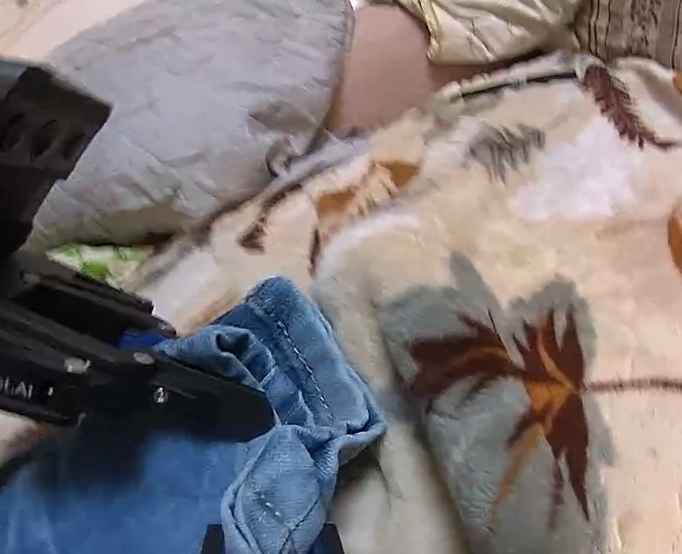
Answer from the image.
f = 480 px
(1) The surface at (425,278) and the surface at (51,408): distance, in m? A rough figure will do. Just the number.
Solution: 0.13
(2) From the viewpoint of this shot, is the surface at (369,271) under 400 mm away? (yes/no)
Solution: Yes.
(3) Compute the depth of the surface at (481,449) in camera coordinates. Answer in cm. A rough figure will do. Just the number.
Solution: 11
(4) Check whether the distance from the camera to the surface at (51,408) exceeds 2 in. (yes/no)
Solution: Yes.
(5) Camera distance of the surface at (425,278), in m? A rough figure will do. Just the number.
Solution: 0.17
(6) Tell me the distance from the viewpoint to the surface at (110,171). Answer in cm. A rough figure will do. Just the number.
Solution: 49
